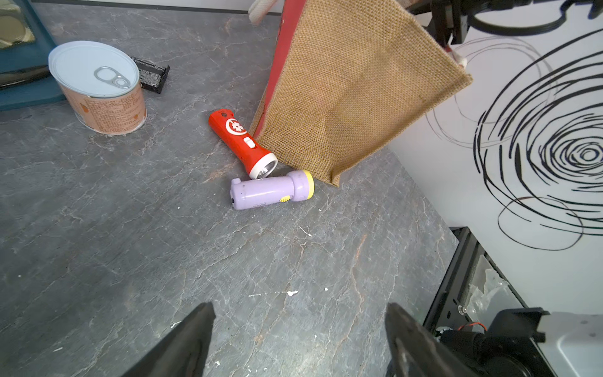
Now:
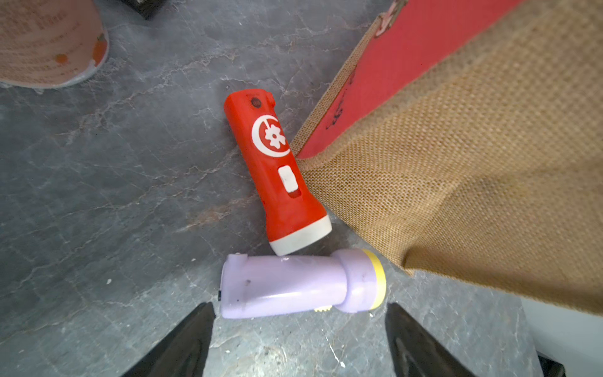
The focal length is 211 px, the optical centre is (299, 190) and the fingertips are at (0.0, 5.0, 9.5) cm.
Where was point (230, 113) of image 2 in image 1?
[212, 122]
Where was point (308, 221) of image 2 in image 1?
[263, 155]
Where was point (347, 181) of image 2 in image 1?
[280, 140]
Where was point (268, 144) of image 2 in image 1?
[235, 130]
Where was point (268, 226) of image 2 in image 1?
[246, 168]
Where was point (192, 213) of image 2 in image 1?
[207, 174]
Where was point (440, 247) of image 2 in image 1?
[340, 159]
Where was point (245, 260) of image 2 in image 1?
[240, 181]
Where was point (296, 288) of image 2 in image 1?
[267, 187]
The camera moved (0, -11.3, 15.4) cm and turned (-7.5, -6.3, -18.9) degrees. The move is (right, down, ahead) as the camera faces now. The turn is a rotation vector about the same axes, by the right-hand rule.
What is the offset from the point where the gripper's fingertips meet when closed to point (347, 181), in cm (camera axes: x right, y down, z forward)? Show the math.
In image 1: (280, 140)
Lens distortion: small, but non-square pixels can throw off triangulation
Depth by eye ≈ 18.0 cm
Right of the camera = (x - centre x) * depth / focal length = (347 - 299) * 18.0 / 211 = 4.1 cm
Down from the camera = (y - centre y) * depth / focal length = (181 - 190) * 18.0 / 211 = -0.8 cm
From the fingertips = (right, down, depth) - fingertips = (4.1, -0.8, 18.0) - (0.0, 5.0, 9.5) = (4.1, -5.8, 8.5) cm
Would closing now pinch that exact spot? no
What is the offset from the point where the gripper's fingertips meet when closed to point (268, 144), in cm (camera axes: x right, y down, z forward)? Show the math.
In image 1: (235, 130)
Lens distortion: small, but non-square pixels can throw off triangulation
Depth by eye ≈ 15.1 cm
Right of the camera ≈ -2.2 cm
Down from the camera ≈ -3.1 cm
From the fingertips = (right, down, depth) - fingertips = (-2.2, -3.1, 15.1) - (0.0, 5.0, 9.5) = (-2.2, -8.1, 5.6) cm
Would closing now pinch that exact spot? no
